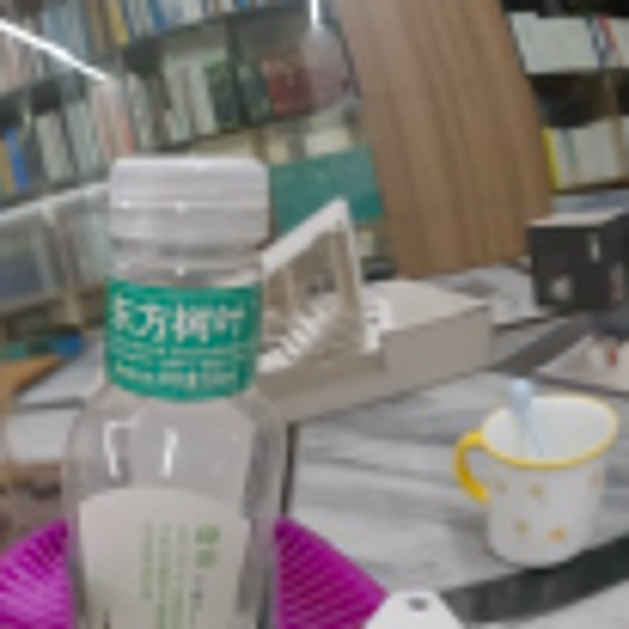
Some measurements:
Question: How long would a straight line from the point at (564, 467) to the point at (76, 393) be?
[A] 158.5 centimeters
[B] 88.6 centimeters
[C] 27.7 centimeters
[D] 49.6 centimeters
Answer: B

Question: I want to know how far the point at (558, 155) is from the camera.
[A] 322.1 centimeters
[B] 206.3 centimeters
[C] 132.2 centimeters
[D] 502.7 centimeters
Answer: B

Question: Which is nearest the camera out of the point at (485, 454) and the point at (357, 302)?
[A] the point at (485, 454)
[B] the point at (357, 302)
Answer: A

